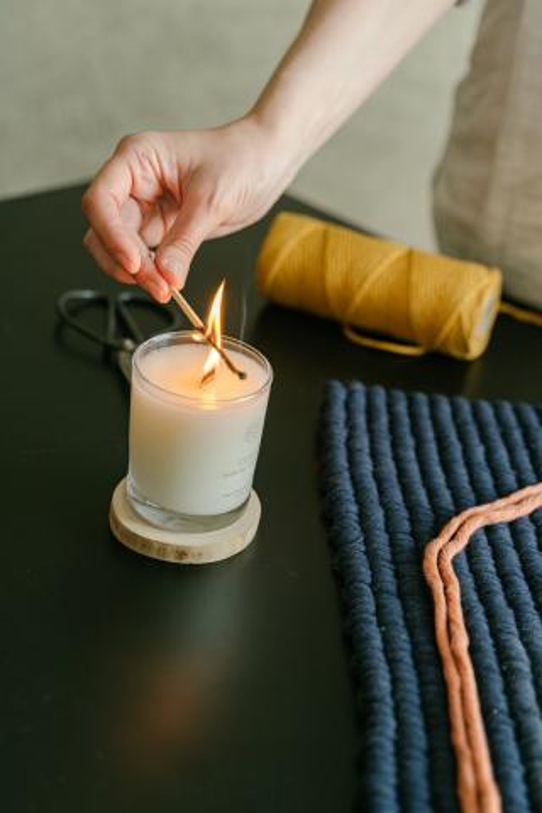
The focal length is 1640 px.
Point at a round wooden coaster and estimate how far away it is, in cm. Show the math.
Pixel: (180, 541)
Opposite edges: (110, 527), (251, 541)
Size in the image = √((251 - 110)² + (541 - 527)²) = 142 px
Physical size ≈ 7.4 cm
Depth = focal length · physical size / size in the image = 1640 · 7.4 / 142 = 85.5 cm
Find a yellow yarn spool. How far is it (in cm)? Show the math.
Pixel: (380, 288)
Opposite edges: (261, 251), (493, 322)
Size in the image = √((493 - 261)² + (322 - 251)²) = 243 px
Physical size ≈ 16.4 cm
Depth = focal length · physical size / size in the image = 1640 · 16.4 / 243 = 110.7 cm
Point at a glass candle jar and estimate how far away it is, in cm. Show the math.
Pixel: (193, 432)
Opposite edges: (185, 529), (202, 342)
Size in the image = √((202 - 185)² + (529 - 342)²) = 188 px
Physical size ≈ 9.6 cm
Depth = focal length · physical size / size in the image = 1640 · 9.6 / 188 = 83.7 cm
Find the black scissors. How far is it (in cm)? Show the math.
Pixel: (116, 320)
Opposite edges: (56, 307), (176, 329)
Size in the image = √((176 - 56)² + (329 - 307)²) = 122 px
Physical size ≈ 8.0 cm
Depth = focal length · physical size / size in the image = 1640 · 8.0 / 122 = 107.5 cm
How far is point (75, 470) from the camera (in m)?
0.922
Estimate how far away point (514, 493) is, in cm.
92.3
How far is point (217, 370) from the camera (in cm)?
85.7
